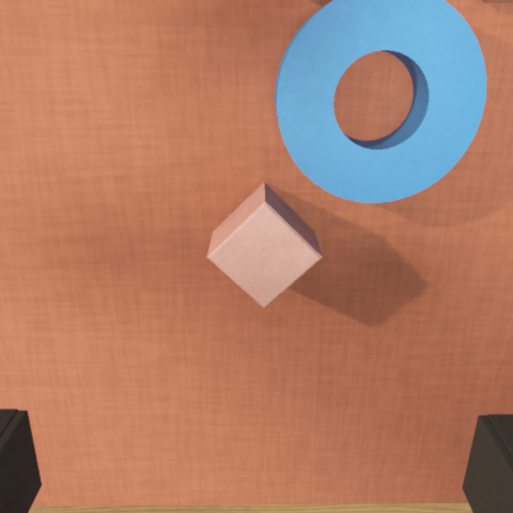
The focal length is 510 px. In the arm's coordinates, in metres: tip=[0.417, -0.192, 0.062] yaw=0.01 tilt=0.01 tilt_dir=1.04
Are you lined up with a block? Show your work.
Block: at (264, 246)
Spot straight below the gripper: (256, 270)
Offset right in the picture ≈ 0.002 m
Offset up in the picture ≈ 0.009 m
Picture right, in the arm's axes = (cos(yaw), sin(yaw)) = (cos(0.01), sin(0.01)) = (1.000, 0.010)
Picture up, in the arm's axes = (-sin(yaw), cos(yaw)) = (-0.010, 1.000)
Move = offset right × picture right + offset up × picture up = 0.002 × (1.000, 0.010) + 0.009 × (-0.010, 1.000) = (0.002, 0.009) m
Target = tip + move = (0.417, -0.192) + (0.002, 0.009) = (0.419, -0.183) m
Length of the move = √(0.002² + 0.009²) = 0.009 m
Lined up (within 0.02 m)? 0.009 < 0.02, so yes
